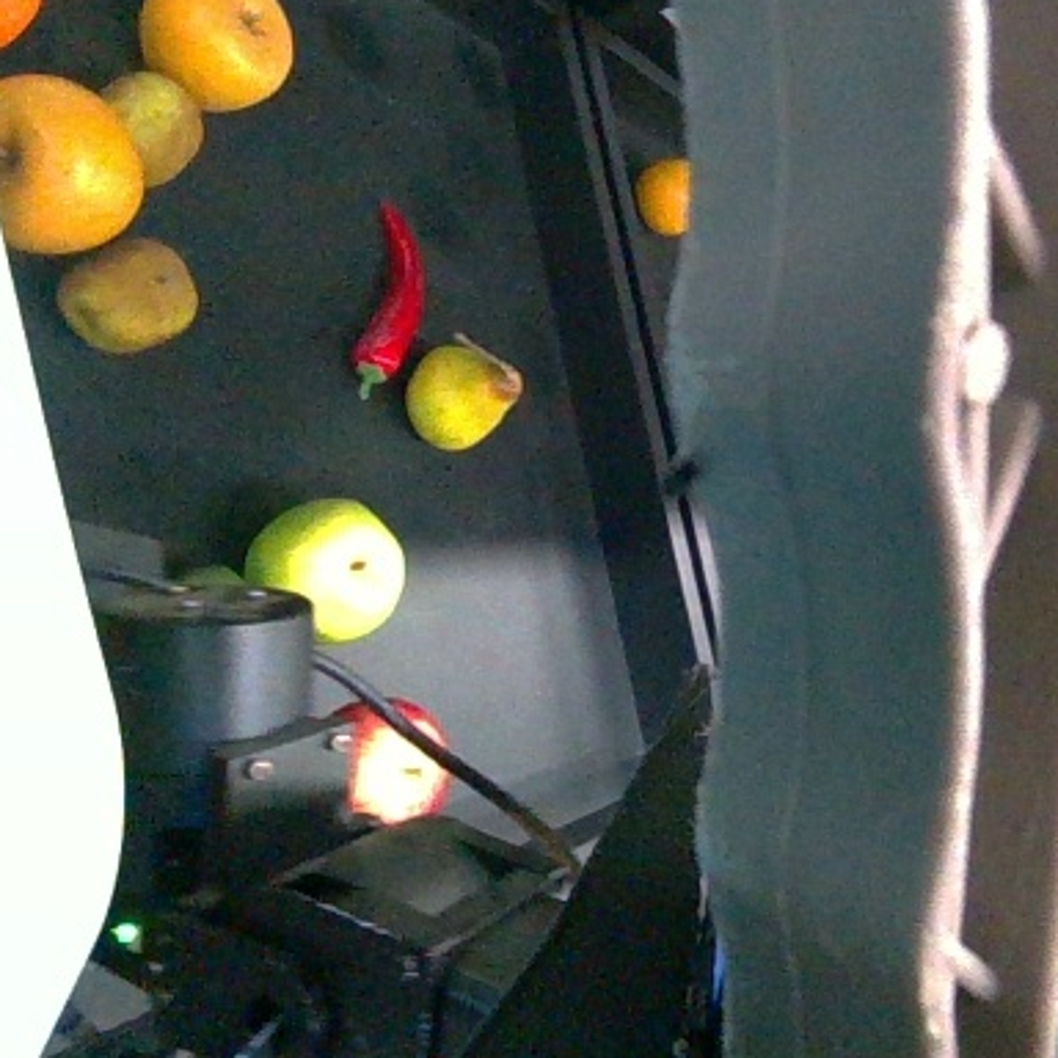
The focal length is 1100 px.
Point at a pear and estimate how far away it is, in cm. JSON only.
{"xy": [461, 395], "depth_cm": 72.9}
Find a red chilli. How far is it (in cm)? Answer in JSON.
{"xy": [392, 298], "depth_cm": 74.1}
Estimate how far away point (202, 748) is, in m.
0.27
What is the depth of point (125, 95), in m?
0.57
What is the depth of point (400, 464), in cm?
73.1
